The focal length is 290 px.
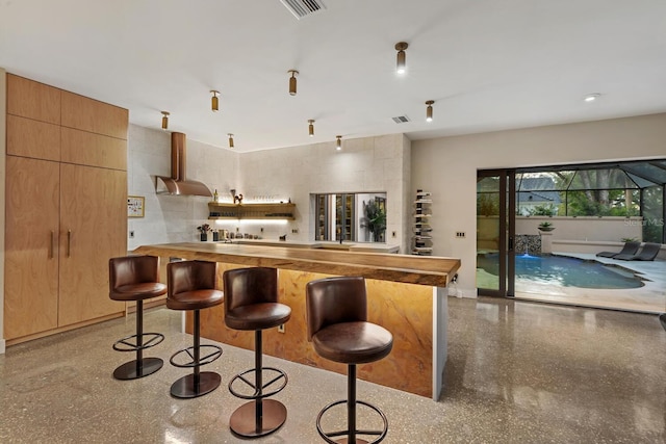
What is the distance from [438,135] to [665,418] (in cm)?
462

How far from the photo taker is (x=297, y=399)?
2322mm

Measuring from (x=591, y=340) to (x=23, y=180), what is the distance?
22.6 ft

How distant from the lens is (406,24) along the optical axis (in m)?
2.33

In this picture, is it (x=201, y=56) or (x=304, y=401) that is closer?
(x=304, y=401)

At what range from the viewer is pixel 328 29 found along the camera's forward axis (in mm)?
2402

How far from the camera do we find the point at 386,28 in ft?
7.81

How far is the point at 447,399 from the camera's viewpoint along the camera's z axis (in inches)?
91.9

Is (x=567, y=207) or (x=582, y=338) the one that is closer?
(x=582, y=338)

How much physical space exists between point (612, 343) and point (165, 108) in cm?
655

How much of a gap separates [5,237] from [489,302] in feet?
22.1

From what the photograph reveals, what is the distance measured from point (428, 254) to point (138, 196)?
539 cm

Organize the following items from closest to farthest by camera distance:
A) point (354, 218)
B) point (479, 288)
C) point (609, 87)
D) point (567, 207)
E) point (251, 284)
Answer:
point (251, 284), point (609, 87), point (479, 288), point (354, 218), point (567, 207)

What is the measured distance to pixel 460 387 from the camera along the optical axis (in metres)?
2.52

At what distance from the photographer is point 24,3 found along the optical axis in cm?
212

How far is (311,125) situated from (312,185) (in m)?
1.83

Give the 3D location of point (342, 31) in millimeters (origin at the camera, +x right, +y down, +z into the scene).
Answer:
(82, -1586, 2424)

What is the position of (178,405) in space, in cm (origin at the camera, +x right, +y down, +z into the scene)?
(-119, 141, 225)

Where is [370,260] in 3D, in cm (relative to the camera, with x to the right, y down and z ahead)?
(32, 32, 244)

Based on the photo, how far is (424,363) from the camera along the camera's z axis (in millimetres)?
2340

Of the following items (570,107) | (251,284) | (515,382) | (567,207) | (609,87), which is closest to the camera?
(251,284)

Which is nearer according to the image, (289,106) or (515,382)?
(515,382)

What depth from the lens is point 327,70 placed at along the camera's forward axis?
308 centimetres
